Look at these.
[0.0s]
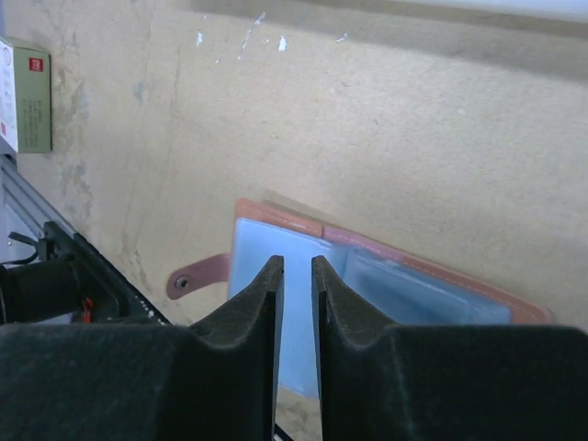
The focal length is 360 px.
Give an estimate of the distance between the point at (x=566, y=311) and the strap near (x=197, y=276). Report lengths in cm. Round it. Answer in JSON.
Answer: {"answer_cm": 19}
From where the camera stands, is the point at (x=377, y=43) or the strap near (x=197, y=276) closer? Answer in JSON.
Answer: {"answer": "point at (x=377, y=43)"}
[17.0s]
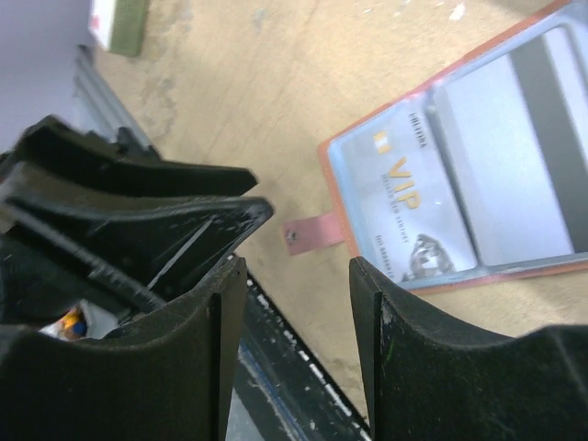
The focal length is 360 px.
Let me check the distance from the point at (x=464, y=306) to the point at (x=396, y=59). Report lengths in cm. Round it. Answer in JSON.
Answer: {"answer_cm": 14}
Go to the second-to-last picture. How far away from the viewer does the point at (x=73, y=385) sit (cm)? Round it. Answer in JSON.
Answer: {"answer_cm": 3}
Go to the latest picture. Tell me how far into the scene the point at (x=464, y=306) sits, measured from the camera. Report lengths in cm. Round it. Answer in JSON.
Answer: {"answer_cm": 19}
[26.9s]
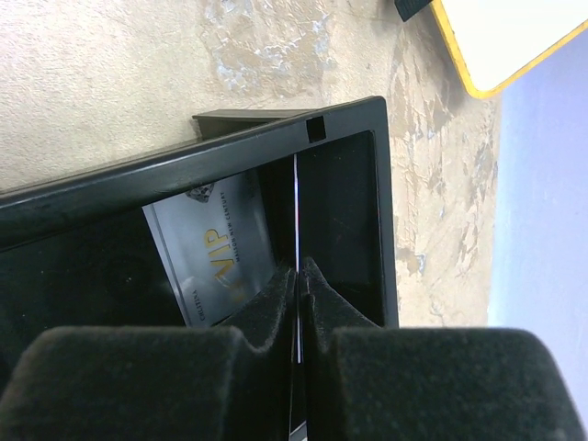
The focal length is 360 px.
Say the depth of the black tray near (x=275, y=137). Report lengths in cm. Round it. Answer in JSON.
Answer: {"answer_cm": 10}
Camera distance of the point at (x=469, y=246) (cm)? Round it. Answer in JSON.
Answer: {"answer_cm": 37}
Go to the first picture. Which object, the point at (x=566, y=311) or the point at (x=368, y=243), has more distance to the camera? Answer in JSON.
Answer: {"answer": "point at (x=368, y=243)"}
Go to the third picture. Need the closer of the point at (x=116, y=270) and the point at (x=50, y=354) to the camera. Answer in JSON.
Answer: {"answer": "point at (x=50, y=354)"}
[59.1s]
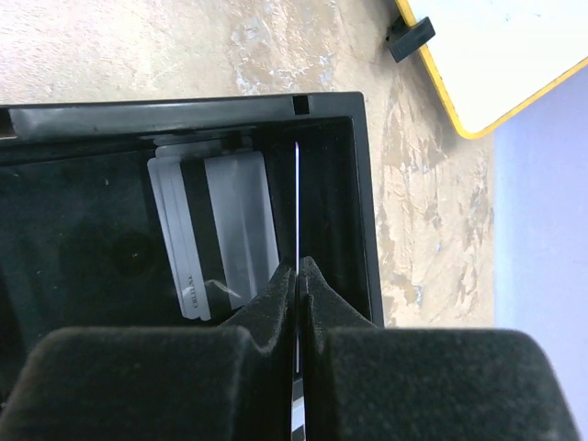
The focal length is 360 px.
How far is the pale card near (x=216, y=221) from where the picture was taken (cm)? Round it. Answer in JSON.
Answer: {"answer_cm": 19}
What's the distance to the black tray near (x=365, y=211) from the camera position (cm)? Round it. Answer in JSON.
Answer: {"answer_cm": 16}
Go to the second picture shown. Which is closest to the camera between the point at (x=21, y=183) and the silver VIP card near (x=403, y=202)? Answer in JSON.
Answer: {"answer": "point at (x=21, y=183)"}
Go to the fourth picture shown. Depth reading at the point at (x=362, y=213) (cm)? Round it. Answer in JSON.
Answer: {"answer_cm": 16}
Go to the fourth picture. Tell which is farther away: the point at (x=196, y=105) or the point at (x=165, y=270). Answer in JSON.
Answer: {"answer": "point at (x=165, y=270)"}
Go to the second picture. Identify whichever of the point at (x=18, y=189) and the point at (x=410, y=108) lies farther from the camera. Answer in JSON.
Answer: {"answer": "point at (x=410, y=108)"}
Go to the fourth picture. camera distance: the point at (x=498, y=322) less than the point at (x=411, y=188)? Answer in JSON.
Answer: {"answer": false}
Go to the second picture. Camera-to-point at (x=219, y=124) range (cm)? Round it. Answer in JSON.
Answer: {"answer_cm": 32}
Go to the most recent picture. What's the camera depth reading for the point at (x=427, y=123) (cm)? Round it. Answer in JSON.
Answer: {"answer_cm": 31}
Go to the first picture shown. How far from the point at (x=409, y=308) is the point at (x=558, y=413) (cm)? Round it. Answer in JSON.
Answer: {"answer_cm": 13}
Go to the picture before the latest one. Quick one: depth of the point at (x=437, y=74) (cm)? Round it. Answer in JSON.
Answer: {"answer_cm": 27}
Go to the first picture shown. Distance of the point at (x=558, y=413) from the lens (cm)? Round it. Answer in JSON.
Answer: {"answer_cm": 3}
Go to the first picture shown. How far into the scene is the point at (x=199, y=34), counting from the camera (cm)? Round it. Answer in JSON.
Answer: {"answer_cm": 23}
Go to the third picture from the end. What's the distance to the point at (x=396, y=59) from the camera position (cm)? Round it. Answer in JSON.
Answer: {"answer_cm": 19}
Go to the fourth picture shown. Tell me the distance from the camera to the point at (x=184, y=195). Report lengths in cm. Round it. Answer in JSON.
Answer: {"answer_cm": 18}
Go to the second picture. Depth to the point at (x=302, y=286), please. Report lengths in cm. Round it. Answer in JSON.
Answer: {"answer_cm": 27}
